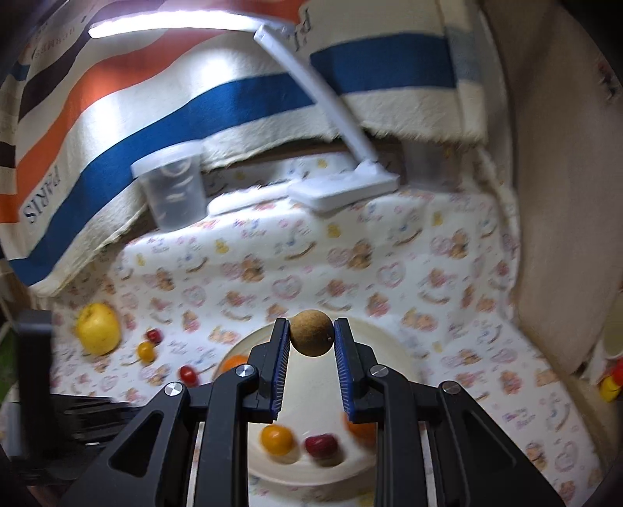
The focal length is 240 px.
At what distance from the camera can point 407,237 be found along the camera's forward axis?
272 millimetres

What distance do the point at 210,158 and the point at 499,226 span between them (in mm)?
421

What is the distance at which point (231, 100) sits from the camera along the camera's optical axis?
23.7 cm

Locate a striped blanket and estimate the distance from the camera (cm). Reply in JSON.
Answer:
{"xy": [155, 116], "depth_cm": 25.6}

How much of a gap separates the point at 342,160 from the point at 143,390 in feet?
1.388

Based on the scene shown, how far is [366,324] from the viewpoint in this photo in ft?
0.832

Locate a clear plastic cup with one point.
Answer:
(171,187)

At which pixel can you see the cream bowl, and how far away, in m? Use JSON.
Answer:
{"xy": [393, 339], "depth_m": 0.224}

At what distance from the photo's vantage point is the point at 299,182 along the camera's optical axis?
29.3cm

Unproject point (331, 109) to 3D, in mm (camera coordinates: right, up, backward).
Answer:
(22, 175, -232)

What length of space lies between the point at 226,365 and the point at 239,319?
117mm

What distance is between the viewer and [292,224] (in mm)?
262

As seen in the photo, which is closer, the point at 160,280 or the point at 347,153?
the point at 160,280

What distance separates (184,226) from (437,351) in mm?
362

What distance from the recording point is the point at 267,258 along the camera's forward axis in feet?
0.911

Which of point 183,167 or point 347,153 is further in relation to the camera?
point 347,153

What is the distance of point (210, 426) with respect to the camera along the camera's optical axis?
51 millimetres

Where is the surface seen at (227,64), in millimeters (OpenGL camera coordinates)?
(-107, 250, -210)

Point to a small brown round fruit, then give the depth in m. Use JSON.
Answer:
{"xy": [311, 337], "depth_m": 0.112}

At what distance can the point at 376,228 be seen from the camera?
0.266 m

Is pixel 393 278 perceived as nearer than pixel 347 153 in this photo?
Yes
